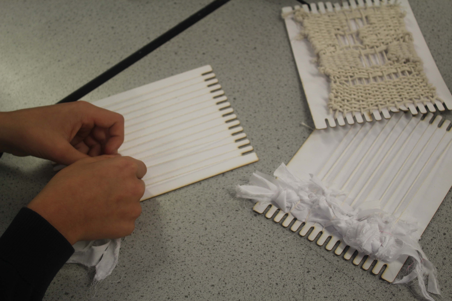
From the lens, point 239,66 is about 0.384 metres away.
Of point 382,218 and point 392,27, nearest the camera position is point 382,218.
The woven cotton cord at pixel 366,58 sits 0.371 metres from the camera.
